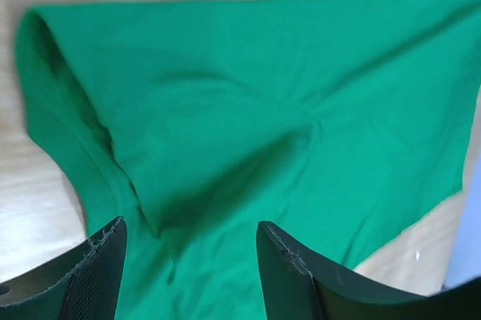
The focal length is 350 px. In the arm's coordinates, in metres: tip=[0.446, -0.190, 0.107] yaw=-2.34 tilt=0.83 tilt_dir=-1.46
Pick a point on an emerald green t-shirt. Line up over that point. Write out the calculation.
Emerald green t-shirt: at (273, 117)
Spot straight below the gripper: (112, 179)
Gap right in the image ~ 0.136 m
Gap up in the image ~ 0.031 m
Image right, in the arm's axes = (cos(yaw), sin(yaw)) = (cos(-2.34), sin(-2.34)) = (-0.696, -0.718)
Image up, in the arm's axes = (-sin(yaw), cos(yaw)) = (0.718, -0.696)
Move = gap right * image right + gap up * image up = 0.136 * (-0.696, -0.718) + 0.031 * (0.718, -0.696) = (-0.072, -0.119) m
Target = tip + move = (0.446, -0.190) + (-0.072, -0.119) = (0.374, -0.309) m
Length of the move = sqrt((-0.072)**2 + (-0.119)**2) = 0.139 m
Already lined up (within 0.02 m)? 0.139 >= 0.02, so no
